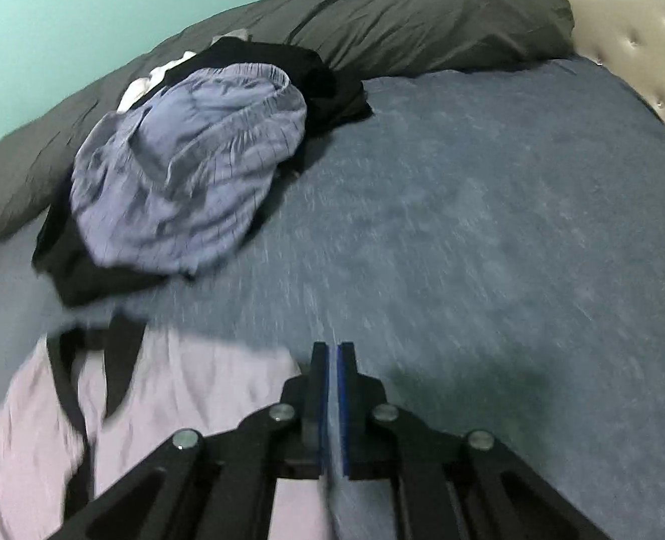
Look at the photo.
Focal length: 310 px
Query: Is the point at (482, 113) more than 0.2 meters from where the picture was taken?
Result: Yes.
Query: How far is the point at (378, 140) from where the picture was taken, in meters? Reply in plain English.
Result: The depth of the point at (378, 140) is 0.39 meters.
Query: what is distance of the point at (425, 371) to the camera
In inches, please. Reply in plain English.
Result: Along the camera's viewing axis, the point at (425, 371) is 8 inches out.
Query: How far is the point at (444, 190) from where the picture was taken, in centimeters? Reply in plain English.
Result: The distance between the lens and the point at (444, 190) is 31 centimeters.
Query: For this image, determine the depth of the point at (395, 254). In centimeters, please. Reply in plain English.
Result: The point at (395, 254) sits 27 centimeters from the camera.
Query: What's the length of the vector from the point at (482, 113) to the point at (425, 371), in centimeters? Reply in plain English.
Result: Measured point to point, the point at (482, 113) and the point at (425, 371) are 40 centimeters apart.
